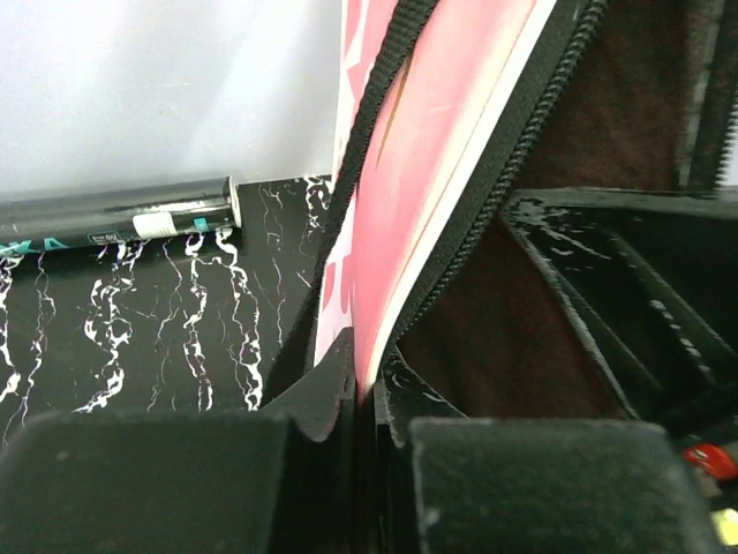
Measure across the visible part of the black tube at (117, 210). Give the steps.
Real size ≈ 6.1 cm
Endpoints: (115, 190), (121, 241)
Size in the image = √((121 − 115)² + (241 − 190)²) = 51 px
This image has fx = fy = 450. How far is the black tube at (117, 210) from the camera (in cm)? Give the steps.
Depth = focal length × real size ÷ size in the image = 450 × 6.1 ÷ 51 = 53.8 cm
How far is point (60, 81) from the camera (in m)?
0.446
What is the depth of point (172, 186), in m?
0.555
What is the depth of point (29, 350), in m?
0.499
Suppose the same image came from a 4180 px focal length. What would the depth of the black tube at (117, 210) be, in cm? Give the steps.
Depth = focal length × real size ÷ size in the image = 4180 × 6.1 ÷ 51 = 500.0 cm
